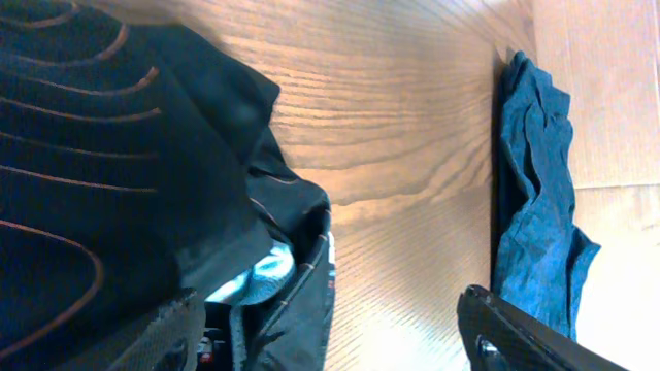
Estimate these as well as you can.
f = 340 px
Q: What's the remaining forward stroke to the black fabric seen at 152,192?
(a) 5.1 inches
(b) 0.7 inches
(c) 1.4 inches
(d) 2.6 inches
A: b
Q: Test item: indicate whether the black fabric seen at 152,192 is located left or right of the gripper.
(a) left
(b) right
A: a
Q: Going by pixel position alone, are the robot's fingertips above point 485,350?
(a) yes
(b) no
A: a
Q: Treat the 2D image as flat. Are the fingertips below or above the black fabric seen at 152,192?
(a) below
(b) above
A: a
